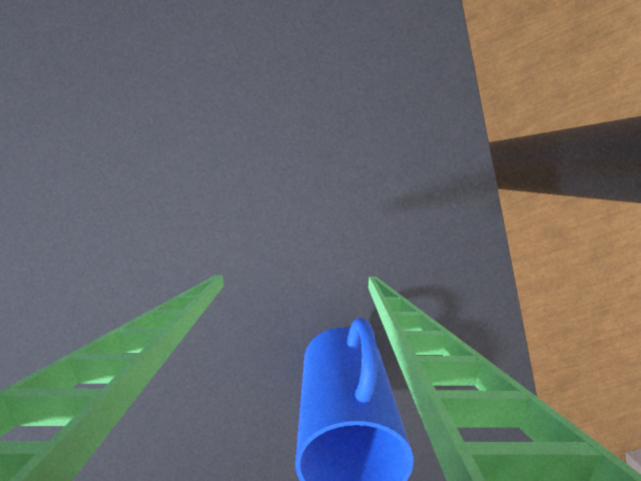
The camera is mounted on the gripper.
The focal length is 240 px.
The mug seen at (348, 407) appears at a camera distance of 15.1 cm.
Relative to the camera, the surface at (334, 164) sits at a depth of 18.8 cm.
The mug seen at (348, 407) and the surface at (334, 164) sit about 16.8 cm from each other.
Seen from the camera, of the surface at (313, 340) and the surface at (285, 157) the further one is the surface at (313, 340).
